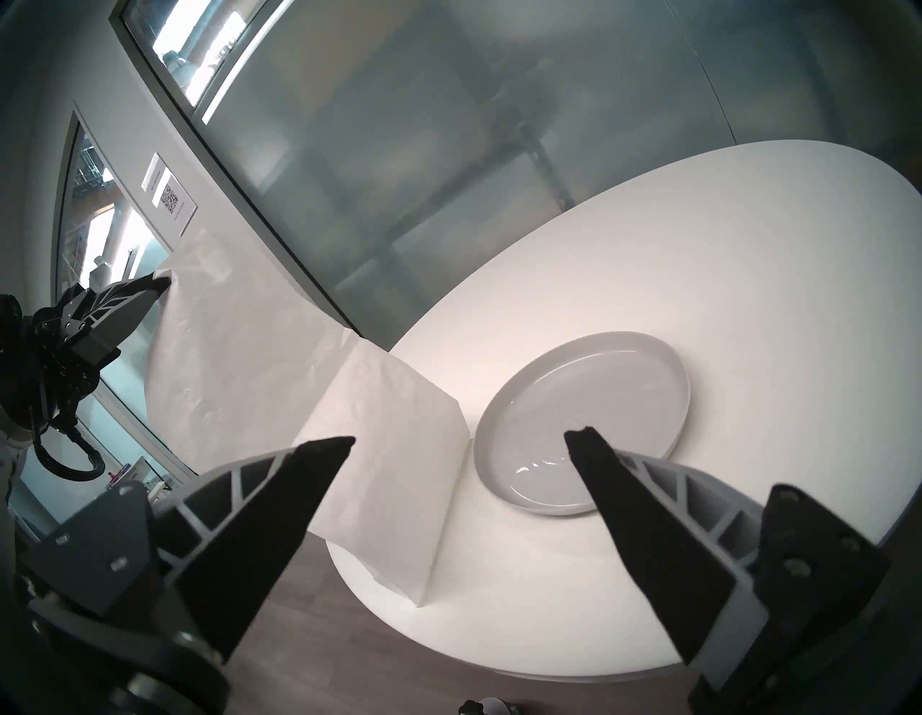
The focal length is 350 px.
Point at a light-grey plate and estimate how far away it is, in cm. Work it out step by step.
Position in the image: (619, 383)
Edge pixels: (488, 488), (676, 353)
Apparent span = sqrt((676 - 488)^2 + (488 - 353)^2) = 231 px
Actual span: about 18.0 cm
Depth = focal length * actual span / apparent span = 350 * 18.0 / 231 = 27.3 cm
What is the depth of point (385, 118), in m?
0.930
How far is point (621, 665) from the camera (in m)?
0.137
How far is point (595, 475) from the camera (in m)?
0.087
